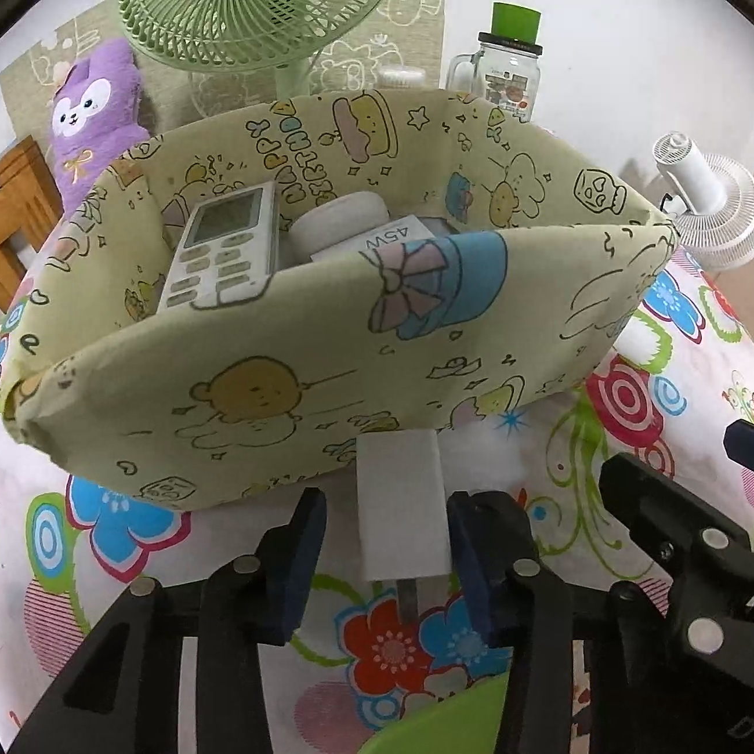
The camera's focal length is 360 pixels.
From the camera's view, which side of the white block at (x=399, y=475) should I push, right or left, to slide it away from the white remote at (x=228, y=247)? Return JSON.
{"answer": "left"}

Trimming the image upward from its lower edge, which of the white block at (x=399, y=475) or the white remote is the last to be trimmed off? Return JSON.
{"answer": "the white remote"}

Drawing a vertical line through the white remote, how many of the white block at (x=399, y=475) and the white remote lie strictly to its left in the picture: one or none? Return JSON.
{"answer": "none"}

Suppose the yellow cartoon-print fabric bin at (x=189, y=406) gets bumped leftward in the photo. Does that move it toward the centre? Return JSON.
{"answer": "no"}

